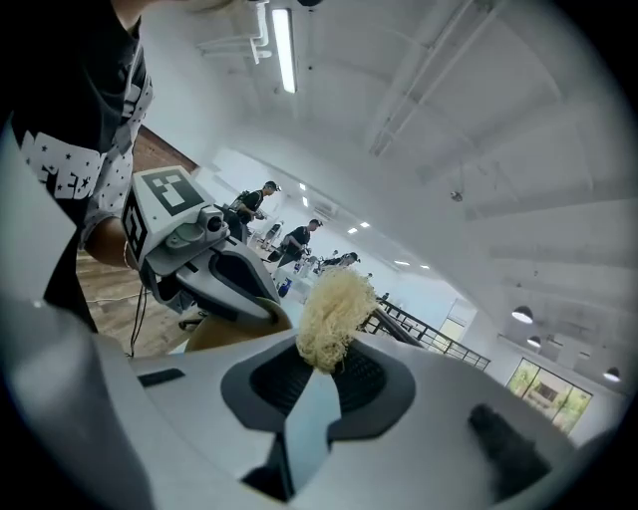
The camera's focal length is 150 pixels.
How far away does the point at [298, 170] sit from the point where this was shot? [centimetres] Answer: 273.4
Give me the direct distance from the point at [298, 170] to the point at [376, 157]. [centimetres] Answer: 161.7
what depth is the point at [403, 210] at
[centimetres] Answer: 289.3
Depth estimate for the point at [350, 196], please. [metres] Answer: 2.848
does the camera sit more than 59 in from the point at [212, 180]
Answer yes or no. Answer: Yes.
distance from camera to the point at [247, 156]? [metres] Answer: 2.733
